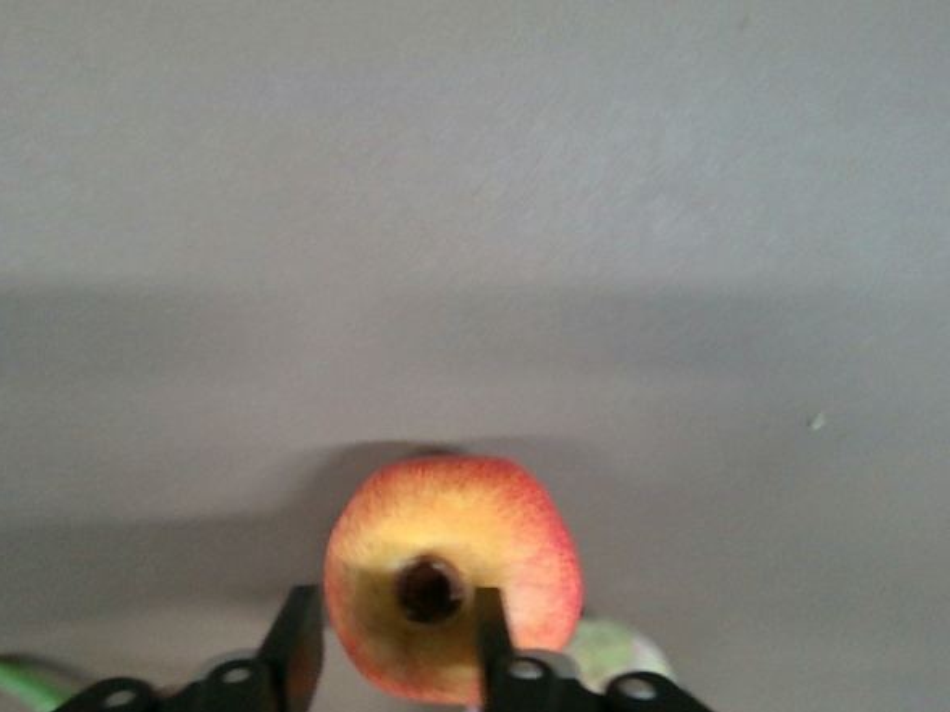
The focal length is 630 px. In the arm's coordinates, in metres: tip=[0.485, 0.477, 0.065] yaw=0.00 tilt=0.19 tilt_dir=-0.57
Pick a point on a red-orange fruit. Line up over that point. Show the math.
Red-orange fruit: at (451, 575)
Spot straight below the gripper: (395, 617)
Offset right in the picture ≈ 0.015 m
Offset up in the picture ≈ 0.011 m
Picture right, in the arm's axes = (cos(yaw), sin(yaw)) = (cos(0.00), sin(0.00)) = (1.000, 0.000)
Picture up, in the arm's axes = (-sin(yaw), cos(yaw)) = (0.000, 1.000)
Move = offset right × picture right + offset up × picture up = 0.015 × (1.000, 0.000) + 0.011 × (0.000, 1.000) = (0.015, 0.011) m
Goal = tip + move = (0.485, 0.477) + (0.015, 0.011) = (0.500, 0.488) m
Distance to move = √(0.015² + 0.011²) = 0.019 m
Lined up already (within 0.02 m)? 0.019 < 0.02, so yes
